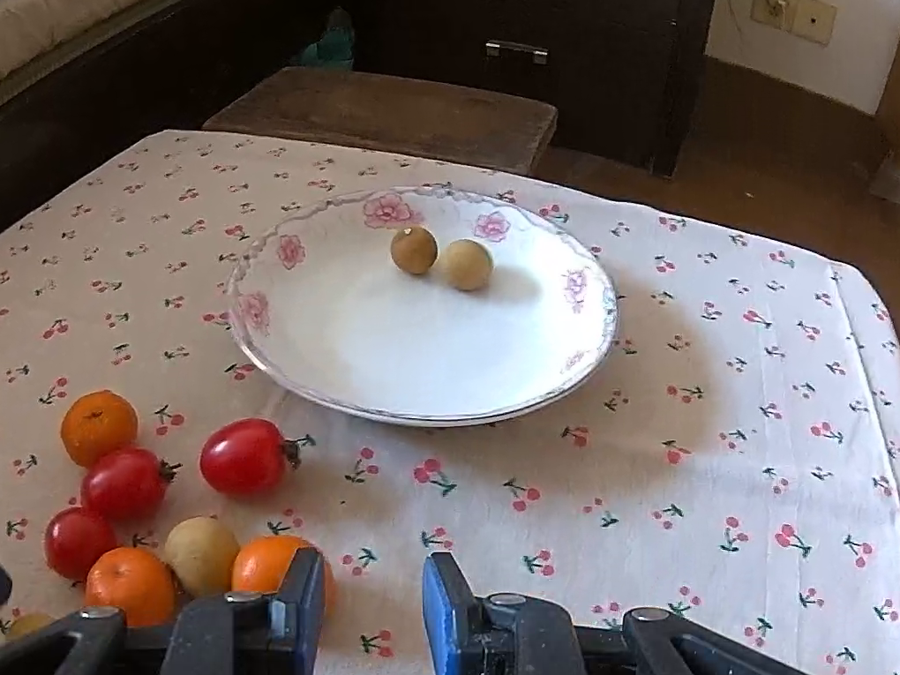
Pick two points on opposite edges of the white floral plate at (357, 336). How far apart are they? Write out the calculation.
Actual size ≈ 18.3 cm
Edge pixels: (231, 324), (614, 291)
Size in the image = √((614 - 231)² + (324 - 291)²) = 384 px
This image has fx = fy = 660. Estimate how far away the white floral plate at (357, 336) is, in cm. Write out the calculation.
Distance = focal length · actual size / size in the image = 660 · 18.3 / 384 = 31.5 cm
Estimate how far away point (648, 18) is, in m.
0.751
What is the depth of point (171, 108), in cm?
60.4
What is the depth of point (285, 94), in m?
0.549
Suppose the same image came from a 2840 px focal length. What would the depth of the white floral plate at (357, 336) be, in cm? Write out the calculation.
Distance = focal length · actual size / size in the image = 2840 · 18.3 / 384 = 135.3 cm
